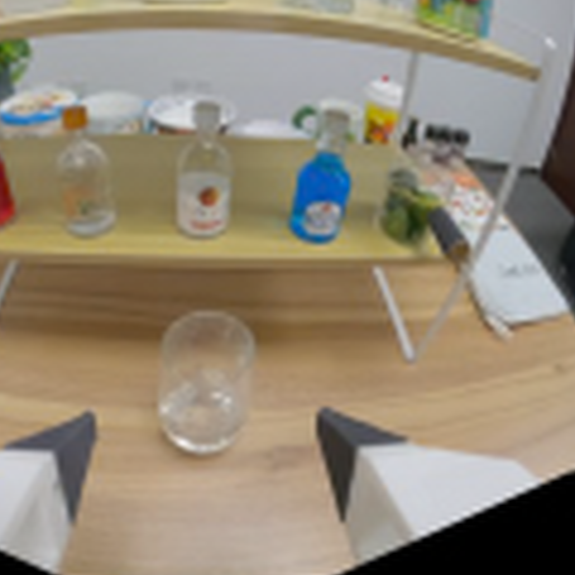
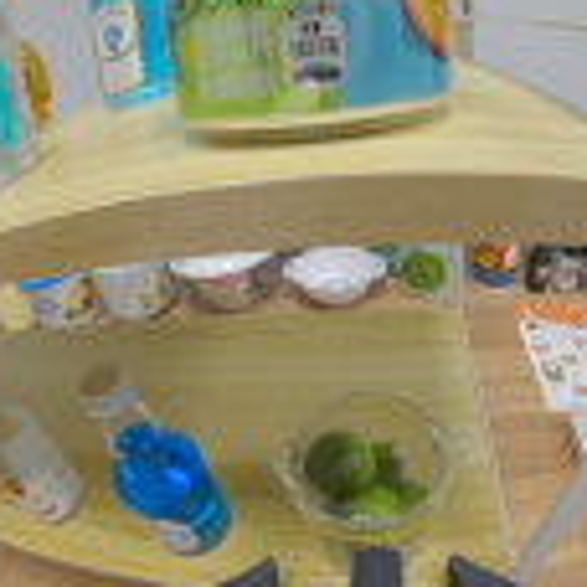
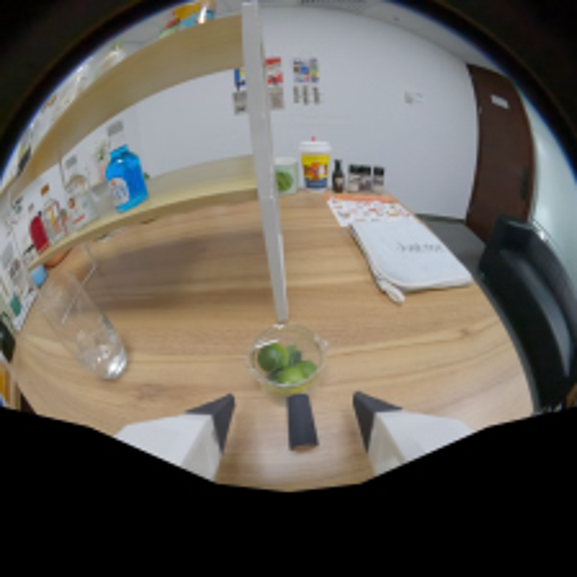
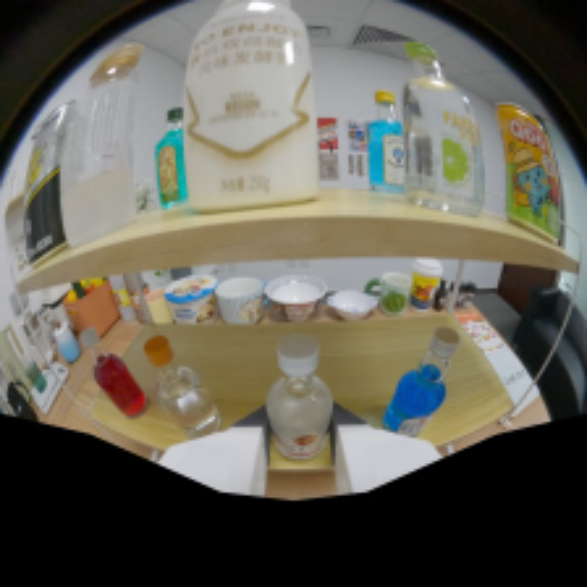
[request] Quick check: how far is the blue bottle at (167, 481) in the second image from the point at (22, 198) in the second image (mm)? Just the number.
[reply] 116
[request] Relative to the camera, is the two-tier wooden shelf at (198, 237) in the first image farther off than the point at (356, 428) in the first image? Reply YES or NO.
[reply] YES
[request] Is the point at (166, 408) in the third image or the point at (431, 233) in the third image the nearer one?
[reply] point at (166, 408) in the third image
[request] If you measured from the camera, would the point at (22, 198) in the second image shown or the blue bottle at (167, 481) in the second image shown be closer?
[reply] point at (22, 198) in the second image shown
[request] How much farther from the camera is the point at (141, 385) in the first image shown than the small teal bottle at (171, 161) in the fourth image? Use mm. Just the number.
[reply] 238
